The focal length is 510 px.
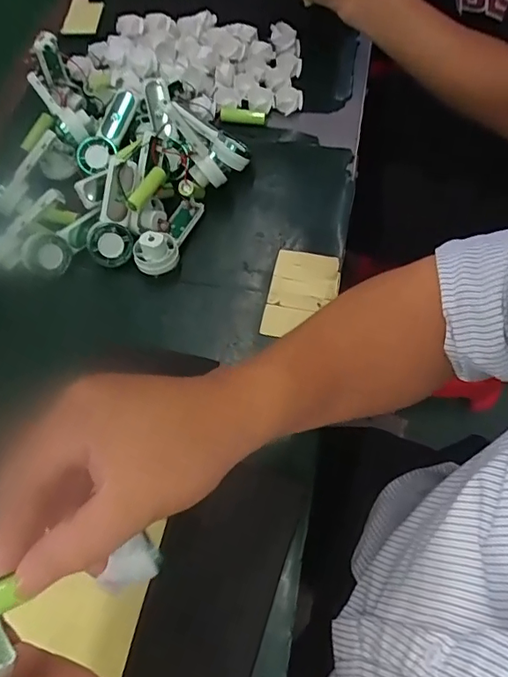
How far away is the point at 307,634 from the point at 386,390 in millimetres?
322

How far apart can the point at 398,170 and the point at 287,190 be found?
40.2cm

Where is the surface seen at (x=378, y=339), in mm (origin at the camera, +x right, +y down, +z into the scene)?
(79, 1, 319)

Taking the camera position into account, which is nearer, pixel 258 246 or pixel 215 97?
pixel 258 246

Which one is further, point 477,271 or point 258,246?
point 258,246

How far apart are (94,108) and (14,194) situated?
0.150 m

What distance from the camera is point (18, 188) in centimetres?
48.3

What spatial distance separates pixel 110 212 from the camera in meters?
0.446

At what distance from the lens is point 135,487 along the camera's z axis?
228mm

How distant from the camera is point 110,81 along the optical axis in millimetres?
577

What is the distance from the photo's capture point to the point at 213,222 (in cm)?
48.9

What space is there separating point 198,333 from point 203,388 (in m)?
0.202

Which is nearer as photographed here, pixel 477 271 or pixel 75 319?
pixel 477 271

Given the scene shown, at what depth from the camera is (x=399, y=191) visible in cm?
86.2

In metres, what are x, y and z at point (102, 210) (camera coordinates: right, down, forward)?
(-0.134, -0.113, 0.447)

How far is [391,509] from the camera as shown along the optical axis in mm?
498

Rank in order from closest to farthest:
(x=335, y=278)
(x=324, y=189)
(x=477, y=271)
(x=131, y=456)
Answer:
1. (x=131, y=456)
2. (x=477, y=271)
3. (x=335, y=278)
4. (x=324, y=189)

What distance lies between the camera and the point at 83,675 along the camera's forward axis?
0.837 feet

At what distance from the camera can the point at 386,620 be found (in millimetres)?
328

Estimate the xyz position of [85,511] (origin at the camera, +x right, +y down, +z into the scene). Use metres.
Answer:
(-0.072, 0.074, 0.217)

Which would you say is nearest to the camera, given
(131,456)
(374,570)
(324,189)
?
(131,456)

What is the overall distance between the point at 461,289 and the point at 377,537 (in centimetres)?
27.4

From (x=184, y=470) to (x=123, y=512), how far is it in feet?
0.108
